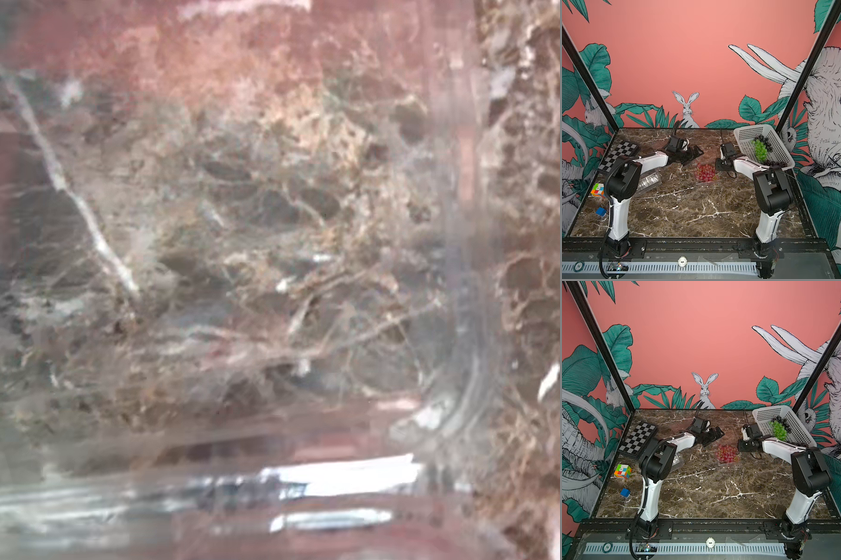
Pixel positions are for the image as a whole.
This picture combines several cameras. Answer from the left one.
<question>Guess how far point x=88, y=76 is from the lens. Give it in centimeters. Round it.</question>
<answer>21 centimeters</answer>
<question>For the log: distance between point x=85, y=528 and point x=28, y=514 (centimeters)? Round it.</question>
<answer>2 centimeters</answer>
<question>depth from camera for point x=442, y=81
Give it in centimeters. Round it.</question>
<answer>15 centimeters</answer>
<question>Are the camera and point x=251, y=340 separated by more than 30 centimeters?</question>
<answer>no</answer>
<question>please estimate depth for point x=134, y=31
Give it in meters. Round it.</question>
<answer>0.20 meters</answer>
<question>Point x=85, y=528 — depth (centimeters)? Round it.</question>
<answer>19 centimeters</answer>
